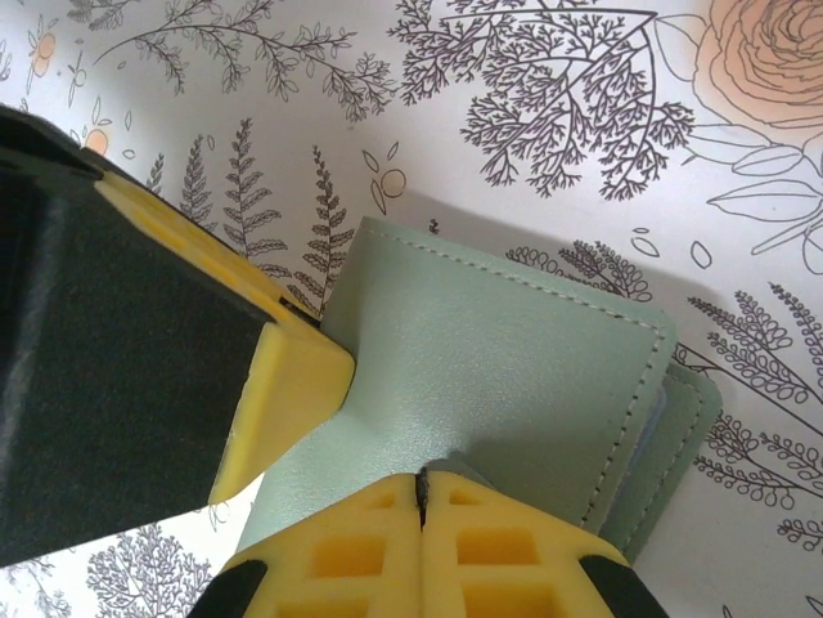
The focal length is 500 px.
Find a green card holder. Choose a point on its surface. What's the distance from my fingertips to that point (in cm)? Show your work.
Where the fingertips would meet: pixel (421, 500), depth ≈ 9.3 cm
Green card holder: pixel (512, 370), depth ≈ 9.7 cm
Ahead = object depth - fingertip depth = 9.7 - 9.3 = 0.4 cm
Right of the fingertips ≈ 1.8 cm
Down from the fingertips ≈ -2.4 cm
Straight-line distance = sqrt(ahead^2 + right^2 + down^2) = sqrt(0.4^2 + 1.8^2 + (-2.4)^2) = 3.0 cm
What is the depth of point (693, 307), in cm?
9.8
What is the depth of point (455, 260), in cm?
10.5
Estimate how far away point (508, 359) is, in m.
0.098
